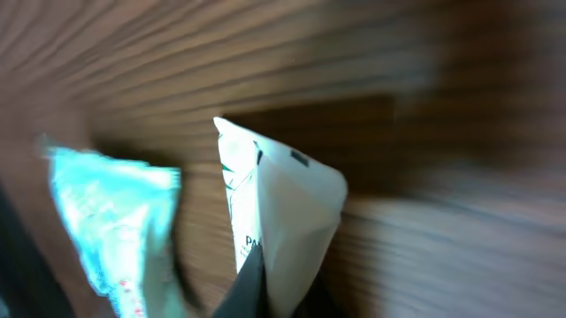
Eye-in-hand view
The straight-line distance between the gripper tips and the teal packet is 93 millimeters.
